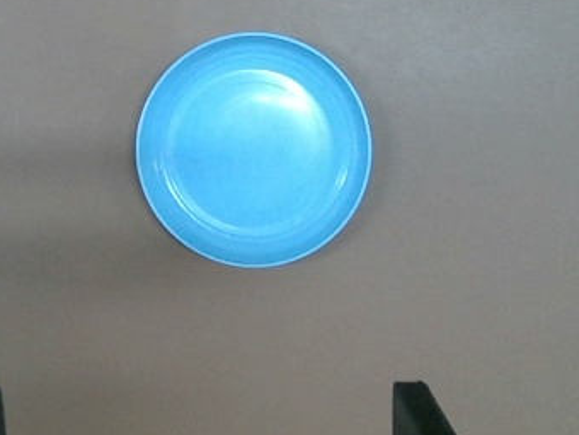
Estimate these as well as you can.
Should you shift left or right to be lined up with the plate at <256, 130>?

right

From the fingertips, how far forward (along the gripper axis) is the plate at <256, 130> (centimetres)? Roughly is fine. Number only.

40

